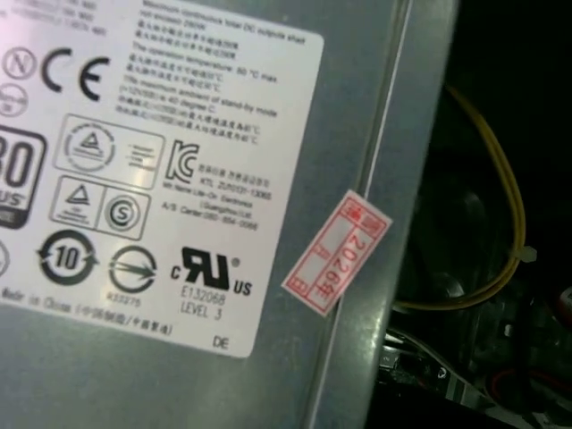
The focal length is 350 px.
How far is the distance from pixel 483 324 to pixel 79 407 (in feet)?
0.673

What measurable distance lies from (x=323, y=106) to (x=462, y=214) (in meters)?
0.185

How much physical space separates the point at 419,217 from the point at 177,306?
182mm

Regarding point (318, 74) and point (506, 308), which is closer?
point (318, 74)

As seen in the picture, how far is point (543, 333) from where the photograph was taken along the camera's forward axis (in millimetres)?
194

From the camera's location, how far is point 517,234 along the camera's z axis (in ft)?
0.392

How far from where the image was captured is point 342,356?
4.4 cm

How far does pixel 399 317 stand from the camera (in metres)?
0.191

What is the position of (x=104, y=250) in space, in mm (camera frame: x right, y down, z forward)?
(-23, 4, 44)

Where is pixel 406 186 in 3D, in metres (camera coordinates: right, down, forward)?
(0.015, -0.004, 0.046)

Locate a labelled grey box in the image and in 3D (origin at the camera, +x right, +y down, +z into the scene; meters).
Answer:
[180, 376], at (-0.013, 0.020, 0.044)

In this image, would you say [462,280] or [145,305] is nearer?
[145,305]

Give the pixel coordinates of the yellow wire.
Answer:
[518,224]

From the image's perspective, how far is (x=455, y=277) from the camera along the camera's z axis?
0.200 metres

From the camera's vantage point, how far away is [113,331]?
0.044 meters

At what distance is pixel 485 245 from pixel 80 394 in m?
0.210

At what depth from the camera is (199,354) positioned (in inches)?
1.72

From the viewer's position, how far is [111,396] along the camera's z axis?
0.043m
